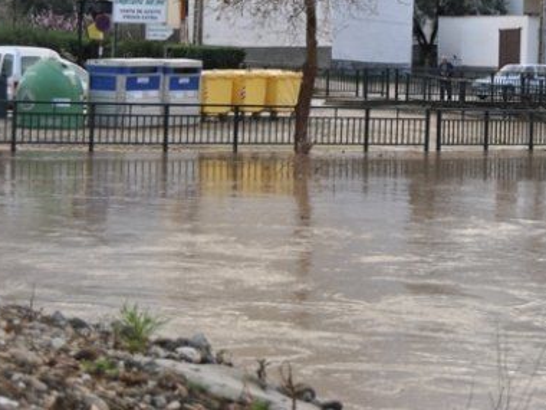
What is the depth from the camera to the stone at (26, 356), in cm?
813.3
